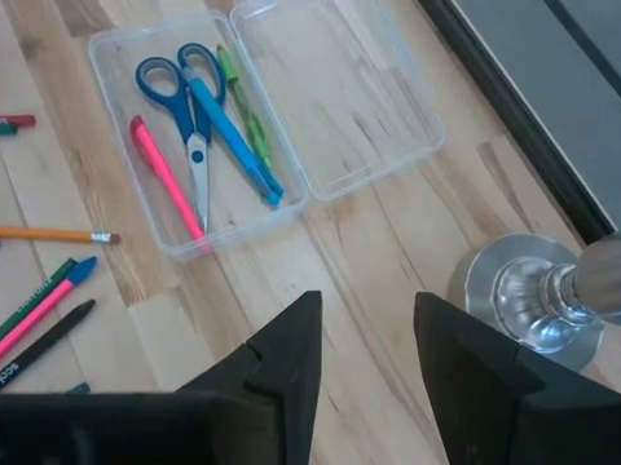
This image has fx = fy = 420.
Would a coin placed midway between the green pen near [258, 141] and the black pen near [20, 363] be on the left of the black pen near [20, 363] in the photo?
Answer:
No
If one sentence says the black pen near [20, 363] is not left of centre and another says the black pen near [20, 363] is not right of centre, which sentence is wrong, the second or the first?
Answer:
The first
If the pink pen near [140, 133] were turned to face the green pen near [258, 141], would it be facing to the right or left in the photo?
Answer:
Right
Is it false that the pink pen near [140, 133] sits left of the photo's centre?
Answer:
No
